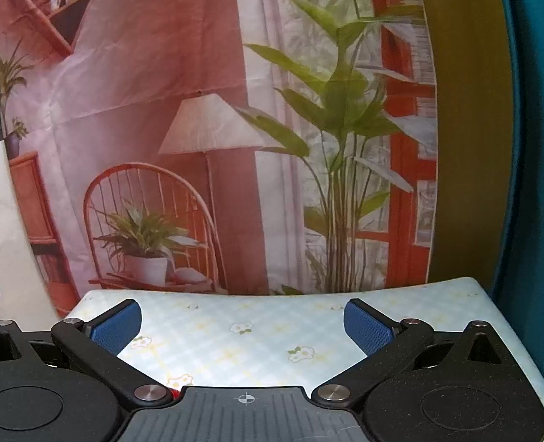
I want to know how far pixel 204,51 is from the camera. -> ~58.3 cm
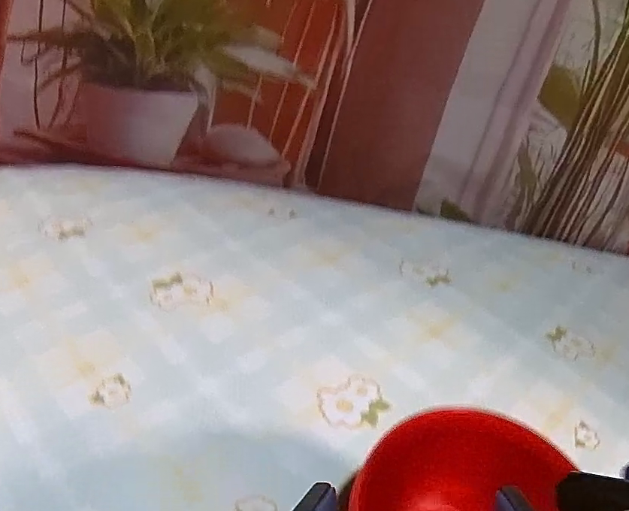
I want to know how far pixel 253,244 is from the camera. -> ~46.6 cm
